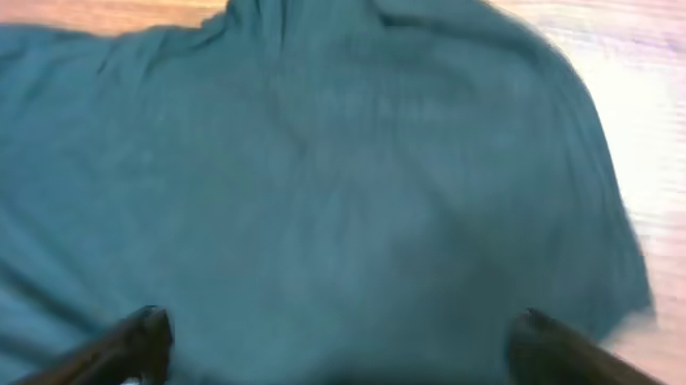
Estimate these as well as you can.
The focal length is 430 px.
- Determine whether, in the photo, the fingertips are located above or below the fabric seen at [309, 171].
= Below.
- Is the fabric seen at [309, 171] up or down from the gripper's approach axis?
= Down.
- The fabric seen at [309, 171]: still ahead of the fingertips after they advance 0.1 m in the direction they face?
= Yes.
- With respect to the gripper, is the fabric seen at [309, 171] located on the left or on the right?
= left
